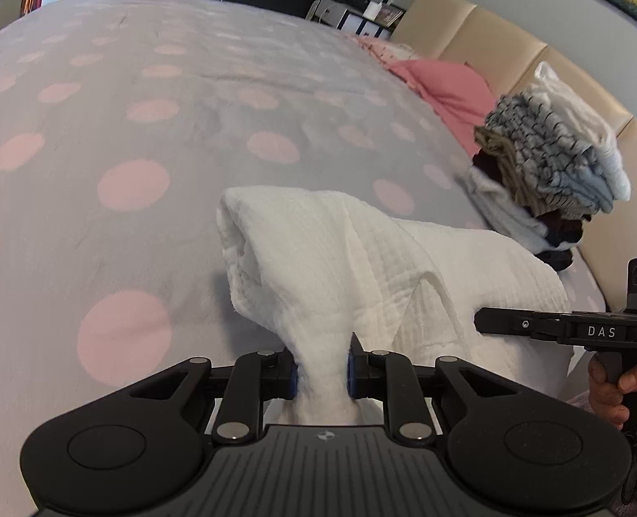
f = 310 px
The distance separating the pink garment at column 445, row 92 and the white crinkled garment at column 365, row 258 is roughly 103 cm.
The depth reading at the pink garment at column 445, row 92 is 91 cm.
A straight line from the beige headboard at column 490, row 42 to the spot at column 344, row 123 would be 112 cm long.
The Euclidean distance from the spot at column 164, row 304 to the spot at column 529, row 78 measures 139 cm.
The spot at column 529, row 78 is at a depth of 87 cm.
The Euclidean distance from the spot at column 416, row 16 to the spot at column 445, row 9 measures 21 cm.
